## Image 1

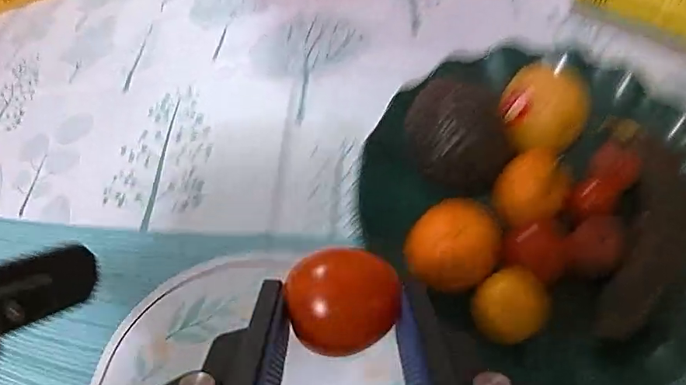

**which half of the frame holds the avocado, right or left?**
right

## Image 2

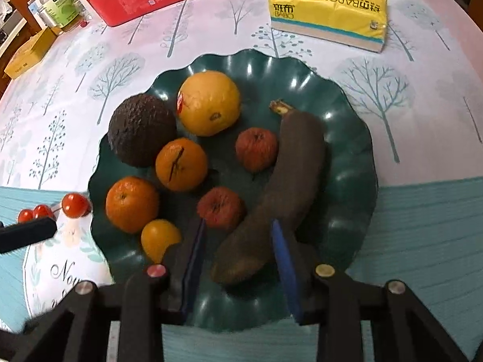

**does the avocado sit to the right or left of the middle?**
left

